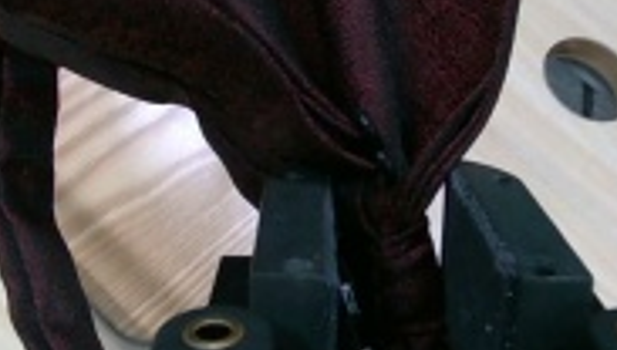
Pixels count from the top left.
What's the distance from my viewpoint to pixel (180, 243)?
around 11.3 inches
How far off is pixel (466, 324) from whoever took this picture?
around 3.5 inches
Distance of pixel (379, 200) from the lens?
around 4.0 inches
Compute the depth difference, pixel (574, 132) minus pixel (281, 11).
around 9.3 inches
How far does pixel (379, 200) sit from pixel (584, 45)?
around 12.3 inches
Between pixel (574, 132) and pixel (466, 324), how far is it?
around 11.2 inches
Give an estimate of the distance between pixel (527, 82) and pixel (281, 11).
around 10.6 inches
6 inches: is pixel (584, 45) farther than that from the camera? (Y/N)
Y
